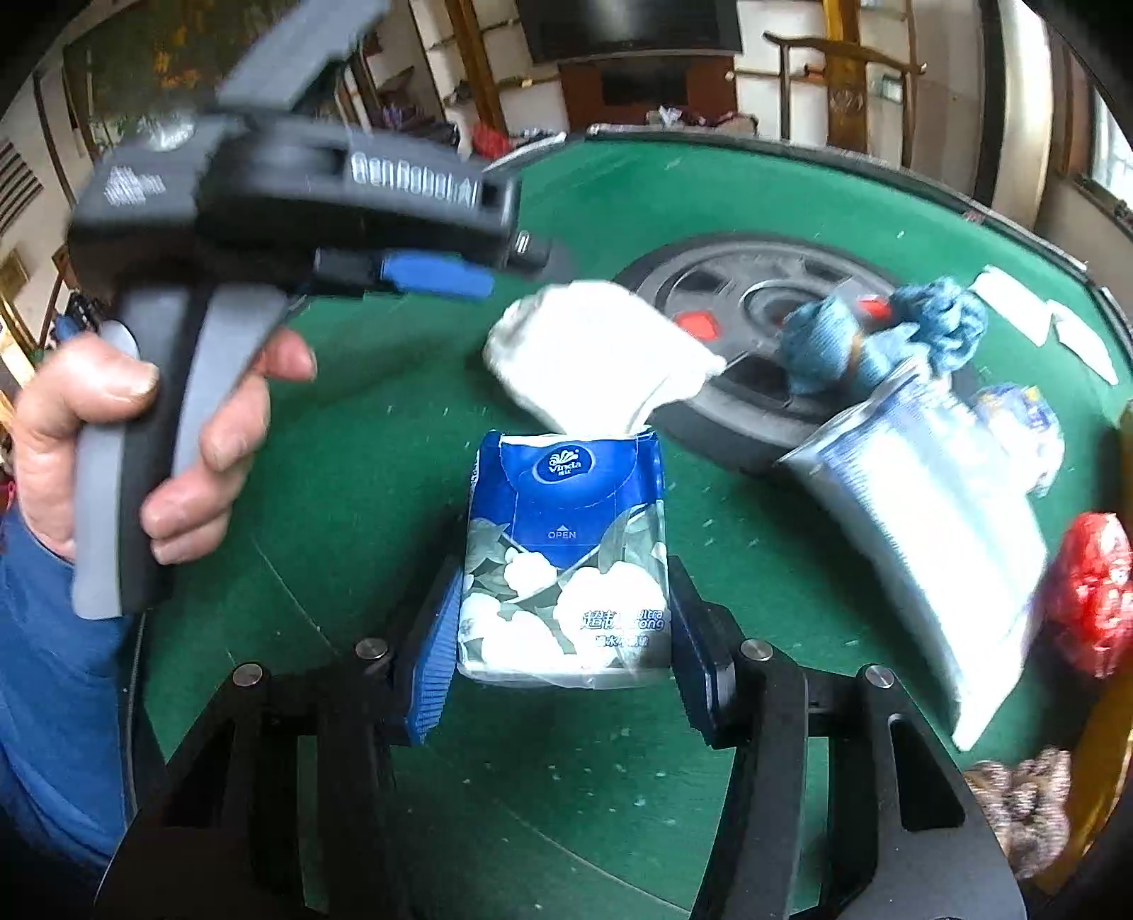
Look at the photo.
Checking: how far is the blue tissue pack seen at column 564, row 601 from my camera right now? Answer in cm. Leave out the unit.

9.7

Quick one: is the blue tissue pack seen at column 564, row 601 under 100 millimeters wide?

yes

